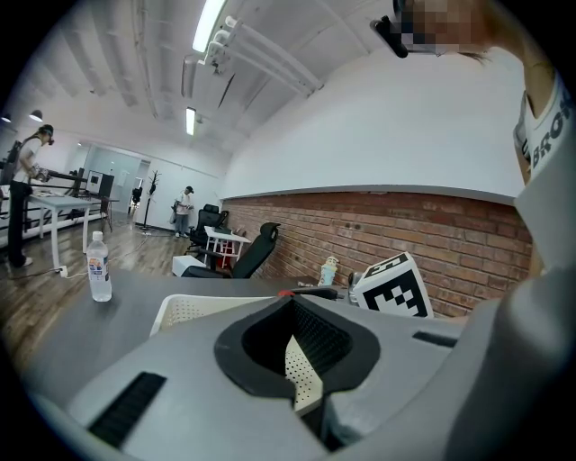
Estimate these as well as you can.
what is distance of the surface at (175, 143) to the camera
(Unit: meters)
Approximately 3.18 m
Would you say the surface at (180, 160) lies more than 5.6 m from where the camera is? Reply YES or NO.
NO
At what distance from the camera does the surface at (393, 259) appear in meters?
Approximately 0.14 m
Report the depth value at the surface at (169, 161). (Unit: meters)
Approximately 3.21 m
